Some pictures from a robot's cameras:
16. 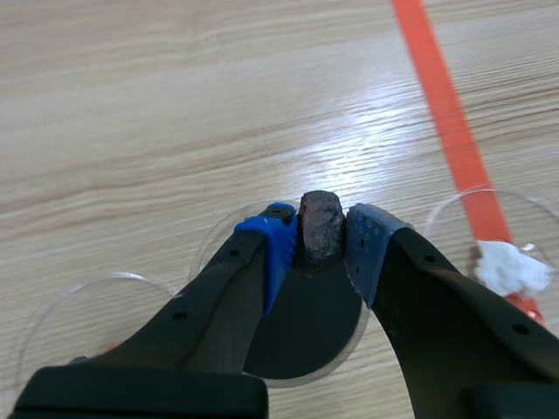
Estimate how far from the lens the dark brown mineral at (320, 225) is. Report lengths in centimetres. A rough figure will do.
13
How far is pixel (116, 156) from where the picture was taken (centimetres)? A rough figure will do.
20
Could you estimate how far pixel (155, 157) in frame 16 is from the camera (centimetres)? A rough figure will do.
20
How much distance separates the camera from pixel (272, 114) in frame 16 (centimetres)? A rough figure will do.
21
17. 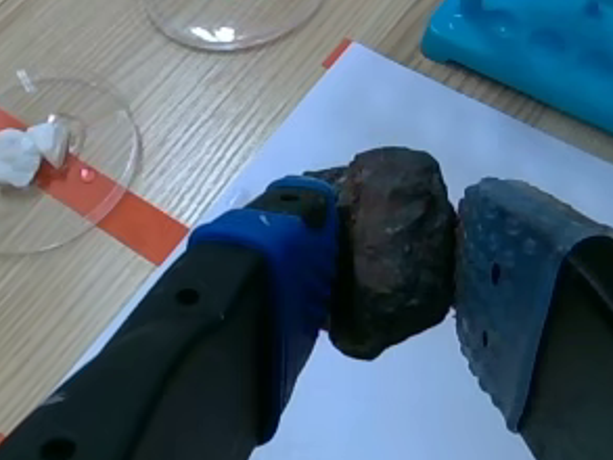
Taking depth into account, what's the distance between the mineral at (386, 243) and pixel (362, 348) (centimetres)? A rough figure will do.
2
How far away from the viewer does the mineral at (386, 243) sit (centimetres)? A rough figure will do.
13
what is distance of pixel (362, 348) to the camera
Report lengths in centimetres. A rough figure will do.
14
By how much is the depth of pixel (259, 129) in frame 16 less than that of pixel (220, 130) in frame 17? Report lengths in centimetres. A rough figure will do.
15
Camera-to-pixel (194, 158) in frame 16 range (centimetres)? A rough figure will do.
20
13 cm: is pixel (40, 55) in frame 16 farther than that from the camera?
Yes
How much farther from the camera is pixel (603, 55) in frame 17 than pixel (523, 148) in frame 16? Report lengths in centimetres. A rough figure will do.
13
